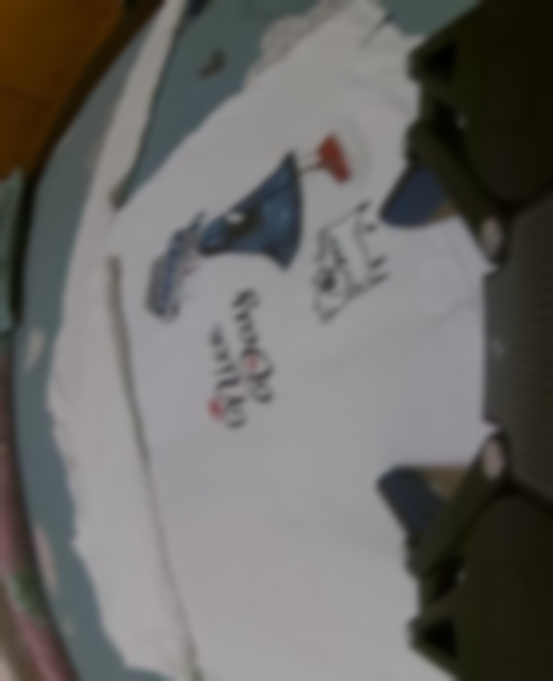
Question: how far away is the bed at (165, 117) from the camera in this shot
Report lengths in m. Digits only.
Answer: 0.332

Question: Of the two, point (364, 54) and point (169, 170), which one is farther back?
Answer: point (169, 170)

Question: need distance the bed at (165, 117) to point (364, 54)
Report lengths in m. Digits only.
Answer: 0.234

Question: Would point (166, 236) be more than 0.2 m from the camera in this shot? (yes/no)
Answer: yes

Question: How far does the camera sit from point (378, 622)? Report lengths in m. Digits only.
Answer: 0.138

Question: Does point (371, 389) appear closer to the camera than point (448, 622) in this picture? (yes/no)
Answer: no

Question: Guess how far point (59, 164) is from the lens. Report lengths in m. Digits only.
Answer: 0.658

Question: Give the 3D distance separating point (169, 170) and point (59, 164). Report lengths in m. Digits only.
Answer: 0.578

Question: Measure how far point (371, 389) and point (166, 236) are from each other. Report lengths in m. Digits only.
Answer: 0.210

